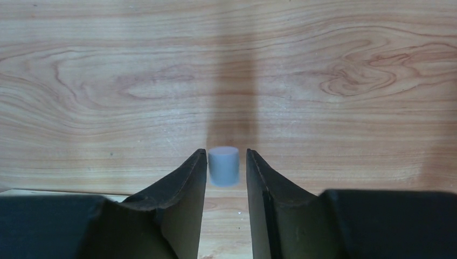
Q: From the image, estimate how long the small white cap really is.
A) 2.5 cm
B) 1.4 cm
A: A
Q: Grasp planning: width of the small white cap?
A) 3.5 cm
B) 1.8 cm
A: B
